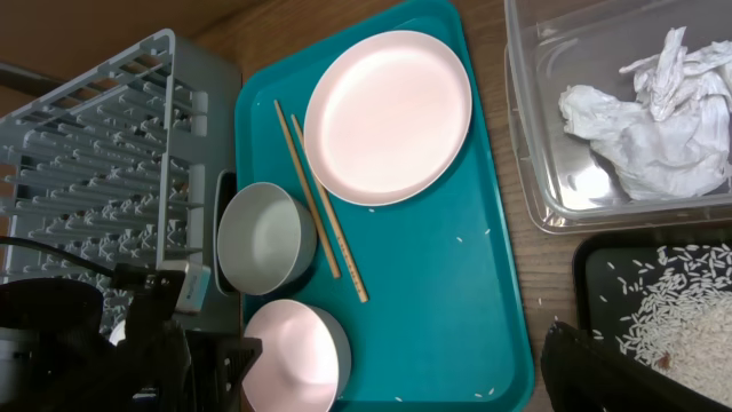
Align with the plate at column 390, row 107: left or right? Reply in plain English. Aligning the TCP with the plate at column 390, row 107 requires a shift to the right.
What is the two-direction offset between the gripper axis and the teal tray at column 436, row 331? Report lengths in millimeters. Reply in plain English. The sideways and vertical offset from the gripper's axis to the teal tray at column 436, row 331 is 66 millimeters to the right and 176 millimeters down.
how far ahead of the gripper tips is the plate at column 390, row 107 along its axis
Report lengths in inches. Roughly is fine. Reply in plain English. The remaining forward travel before the fingers are even with the plate at column 390, row 107 is 13 inches.
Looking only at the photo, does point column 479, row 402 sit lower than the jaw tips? Yes.
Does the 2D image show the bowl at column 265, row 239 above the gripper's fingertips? Yes.
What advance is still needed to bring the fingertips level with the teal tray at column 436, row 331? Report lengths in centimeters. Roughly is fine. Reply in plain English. To be level with the teal tray at column 436, row 331, the gripper must still advance 19 centimeters.
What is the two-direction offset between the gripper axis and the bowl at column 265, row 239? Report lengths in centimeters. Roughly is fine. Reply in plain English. The sideways and vertical offset from the gripper's axis to the bowl at column 265, row 239 is 12 centimeters to the left and 15 centimeters down.
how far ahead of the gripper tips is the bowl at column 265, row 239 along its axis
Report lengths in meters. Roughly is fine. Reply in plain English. Projected onto the approach axis, the distance from the fingertips to the bowl at column 265, row 239 comes to 0.32 meters.
